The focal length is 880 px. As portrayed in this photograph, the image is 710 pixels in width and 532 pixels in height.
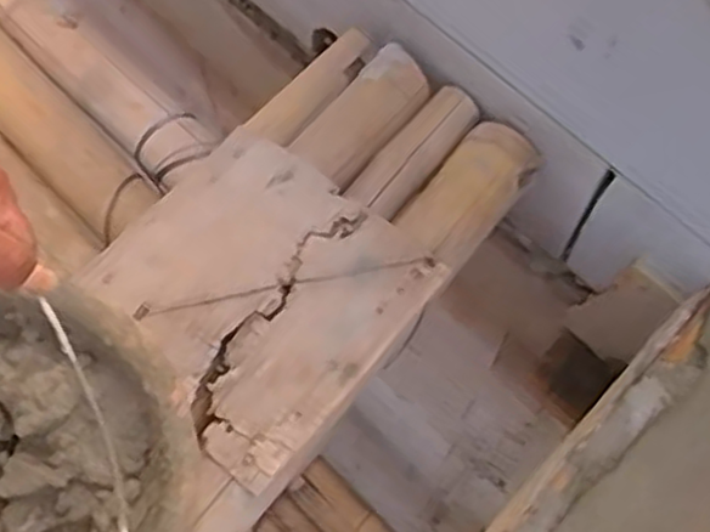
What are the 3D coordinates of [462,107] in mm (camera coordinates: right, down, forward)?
(95, -140, 770)

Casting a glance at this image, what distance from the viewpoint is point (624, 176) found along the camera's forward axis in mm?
687

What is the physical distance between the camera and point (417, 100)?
0.762 meters

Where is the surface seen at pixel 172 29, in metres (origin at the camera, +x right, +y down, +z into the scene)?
(-0.258, -0.334, 1.255)

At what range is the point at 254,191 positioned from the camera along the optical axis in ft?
2.404

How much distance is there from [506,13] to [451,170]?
136mm

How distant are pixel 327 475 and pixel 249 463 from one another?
1885 millimetres

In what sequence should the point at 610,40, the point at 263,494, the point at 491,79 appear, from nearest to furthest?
the point at 610,40 < the point at 263,494 < the point at 491,79

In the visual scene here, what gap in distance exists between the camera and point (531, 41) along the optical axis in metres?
0.658

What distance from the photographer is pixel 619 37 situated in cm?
57.8

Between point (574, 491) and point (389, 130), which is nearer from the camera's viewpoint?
point (574, 491)

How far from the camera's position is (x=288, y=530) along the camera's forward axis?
2378mm

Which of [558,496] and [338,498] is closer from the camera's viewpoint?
[558,496]

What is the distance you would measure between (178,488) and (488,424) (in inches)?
43.29

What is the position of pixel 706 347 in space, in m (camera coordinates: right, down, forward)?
(0.273, 0.064, 0.668)

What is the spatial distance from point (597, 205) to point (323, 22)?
0.349 meters

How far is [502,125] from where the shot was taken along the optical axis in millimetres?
757

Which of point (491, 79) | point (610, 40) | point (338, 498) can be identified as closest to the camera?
point (610, 40)

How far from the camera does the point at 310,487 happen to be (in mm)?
2466

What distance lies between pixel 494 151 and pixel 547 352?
0.354 metres

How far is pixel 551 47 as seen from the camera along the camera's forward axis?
644 mm

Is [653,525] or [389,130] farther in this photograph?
[389,130]

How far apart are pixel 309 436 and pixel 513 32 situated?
34.2cm
